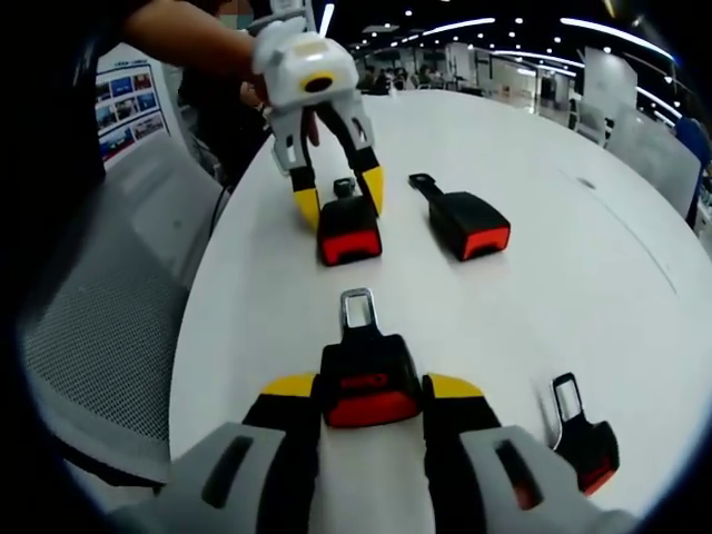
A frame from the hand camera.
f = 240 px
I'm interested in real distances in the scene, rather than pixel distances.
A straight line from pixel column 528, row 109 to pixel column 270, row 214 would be 618.6 cm long.
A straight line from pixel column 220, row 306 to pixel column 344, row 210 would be 14.1 cm long.
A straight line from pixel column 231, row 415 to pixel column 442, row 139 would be 51.1 cm long.
